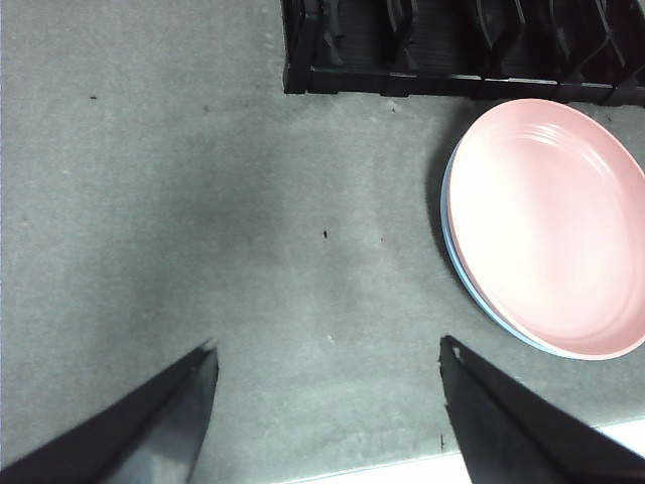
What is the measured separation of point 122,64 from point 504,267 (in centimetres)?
31.4

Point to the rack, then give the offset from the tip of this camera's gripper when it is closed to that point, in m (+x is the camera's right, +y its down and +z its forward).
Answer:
(454, 45), offset (0.104, -0.196, 0.266)

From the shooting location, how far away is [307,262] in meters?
0.315

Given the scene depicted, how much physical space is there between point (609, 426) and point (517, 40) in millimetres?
288

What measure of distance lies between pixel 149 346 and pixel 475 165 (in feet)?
0.888

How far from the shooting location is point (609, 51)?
409mm

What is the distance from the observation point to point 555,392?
33.7 cm

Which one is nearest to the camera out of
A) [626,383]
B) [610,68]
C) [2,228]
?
[2,228]

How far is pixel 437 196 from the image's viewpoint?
0.358 metres

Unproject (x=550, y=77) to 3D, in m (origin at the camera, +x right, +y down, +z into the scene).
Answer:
(0.186, -0.140, 0.389)

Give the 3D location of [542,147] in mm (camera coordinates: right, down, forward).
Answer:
(181, -81, 391)

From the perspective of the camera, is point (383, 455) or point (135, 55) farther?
point (135, 55)

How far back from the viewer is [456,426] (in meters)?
0.110

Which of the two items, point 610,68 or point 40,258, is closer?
point 40,258

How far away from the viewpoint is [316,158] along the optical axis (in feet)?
1.111

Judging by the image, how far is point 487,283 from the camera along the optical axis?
33.9cm

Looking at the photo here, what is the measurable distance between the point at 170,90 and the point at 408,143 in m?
0.181

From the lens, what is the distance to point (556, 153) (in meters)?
0.394
